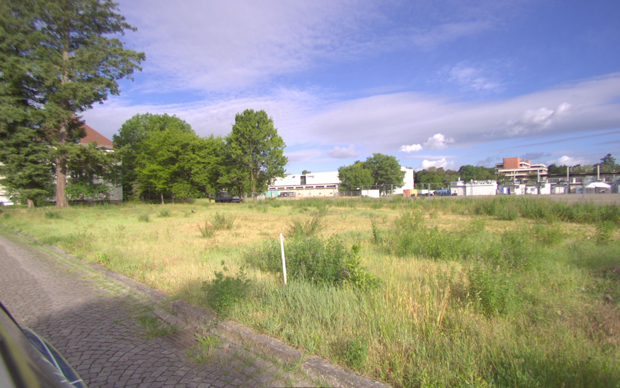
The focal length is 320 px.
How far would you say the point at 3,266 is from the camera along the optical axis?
7217mm

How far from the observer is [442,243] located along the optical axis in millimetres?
6415

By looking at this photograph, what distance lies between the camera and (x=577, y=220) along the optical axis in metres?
11.5

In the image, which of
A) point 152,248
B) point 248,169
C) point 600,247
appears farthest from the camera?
point 248,169

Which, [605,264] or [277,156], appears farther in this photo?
[277,156]

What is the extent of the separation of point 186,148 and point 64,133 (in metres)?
15.7

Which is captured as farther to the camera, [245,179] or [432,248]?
[245,179]

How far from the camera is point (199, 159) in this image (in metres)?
44.9

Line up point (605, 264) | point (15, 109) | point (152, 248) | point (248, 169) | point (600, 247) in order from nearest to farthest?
point (605, 264), point (600, 247), point (152, 248), point (15, 109), point (248, 169)

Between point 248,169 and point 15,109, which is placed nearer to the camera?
point 15,109

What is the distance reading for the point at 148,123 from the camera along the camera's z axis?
206ft

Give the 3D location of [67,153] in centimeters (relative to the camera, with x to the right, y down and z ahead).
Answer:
(-2225, -358, 3023)

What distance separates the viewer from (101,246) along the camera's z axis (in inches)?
354

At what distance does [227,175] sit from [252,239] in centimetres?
2923

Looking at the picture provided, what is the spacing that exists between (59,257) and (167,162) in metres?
42.5

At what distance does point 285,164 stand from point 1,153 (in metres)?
28.5

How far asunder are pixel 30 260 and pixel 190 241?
3.89 meters

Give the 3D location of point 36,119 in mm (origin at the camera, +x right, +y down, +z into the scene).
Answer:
(-26817, -7110, 32077)

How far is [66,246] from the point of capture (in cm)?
931

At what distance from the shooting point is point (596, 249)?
655cm

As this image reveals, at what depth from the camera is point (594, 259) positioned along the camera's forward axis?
5.78 metres

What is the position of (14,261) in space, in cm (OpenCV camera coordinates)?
(-713, 163, 790)

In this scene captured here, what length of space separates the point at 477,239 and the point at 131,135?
70.0 m
